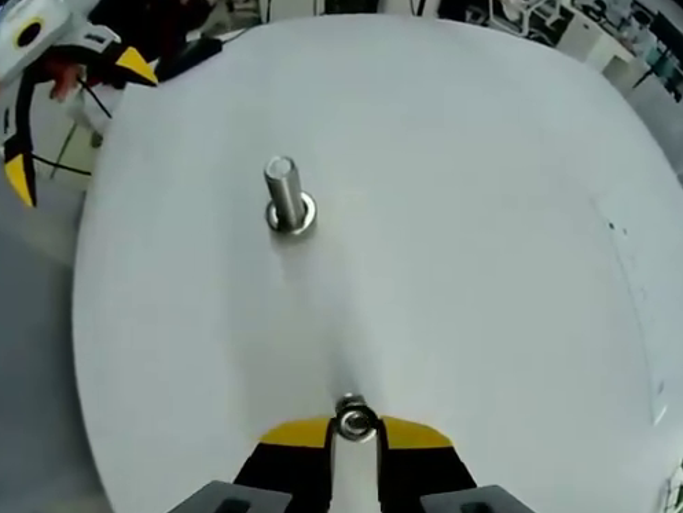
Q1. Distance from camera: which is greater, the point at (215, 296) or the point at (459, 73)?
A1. The point at (459, 73).

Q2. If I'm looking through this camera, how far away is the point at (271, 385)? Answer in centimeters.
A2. 17.1 cm.

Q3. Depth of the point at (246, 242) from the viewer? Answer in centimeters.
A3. 20.9 cm.

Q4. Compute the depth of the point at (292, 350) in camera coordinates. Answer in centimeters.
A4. 18.1 cm.

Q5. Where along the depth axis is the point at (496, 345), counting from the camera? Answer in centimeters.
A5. 18.4 cm.

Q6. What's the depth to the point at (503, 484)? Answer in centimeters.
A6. 14.2 cm.

